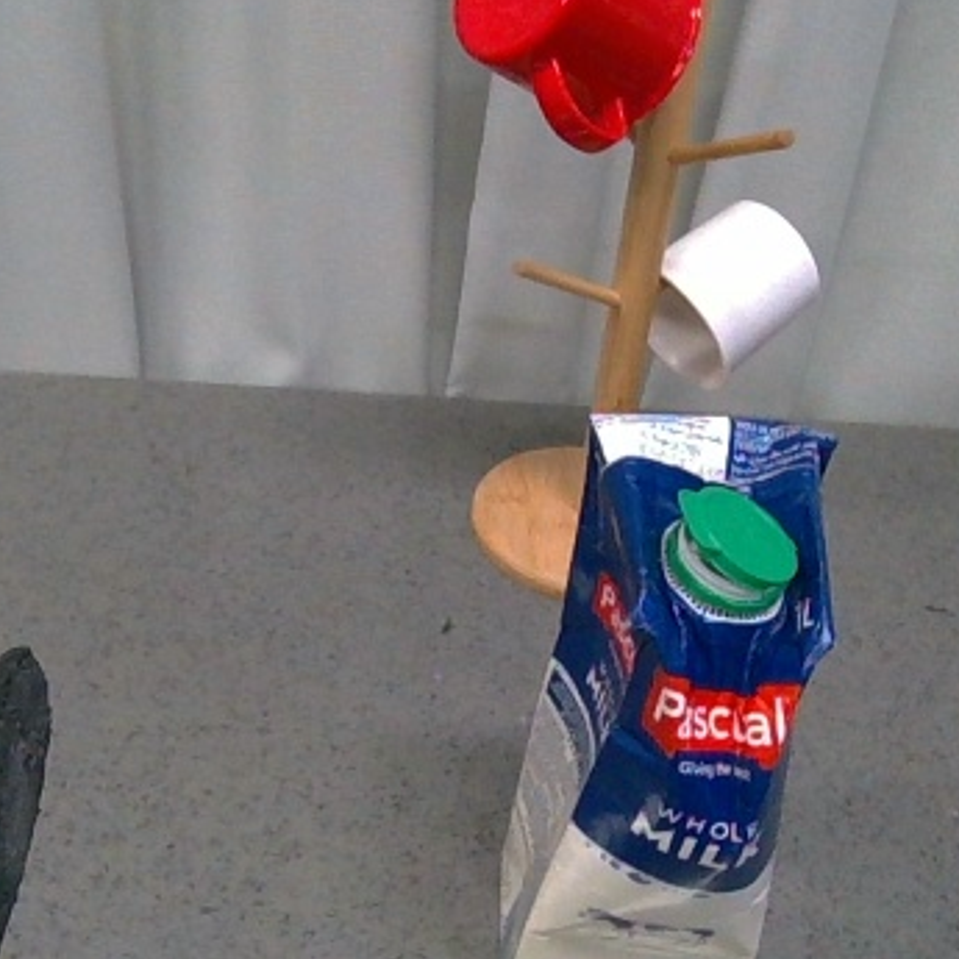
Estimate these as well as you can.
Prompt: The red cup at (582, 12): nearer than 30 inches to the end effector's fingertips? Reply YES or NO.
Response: YES

